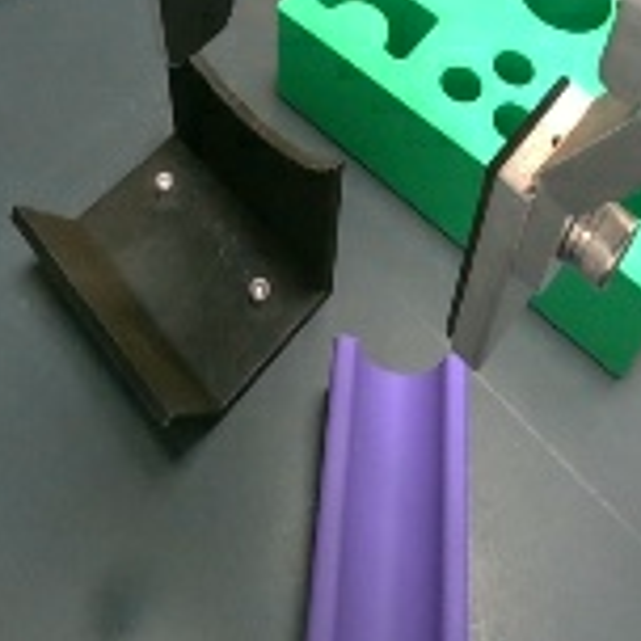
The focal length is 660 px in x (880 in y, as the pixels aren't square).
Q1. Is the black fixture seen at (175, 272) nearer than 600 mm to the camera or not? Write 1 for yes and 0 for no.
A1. 1

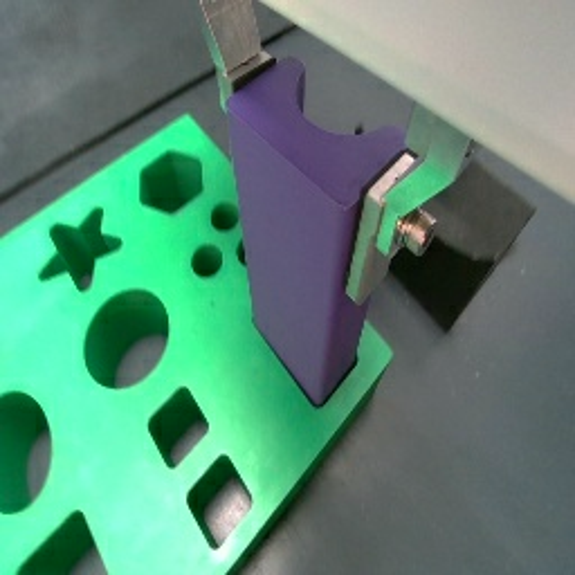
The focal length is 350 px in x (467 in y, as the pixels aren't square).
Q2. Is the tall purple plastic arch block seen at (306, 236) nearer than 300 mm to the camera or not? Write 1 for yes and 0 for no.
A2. 1

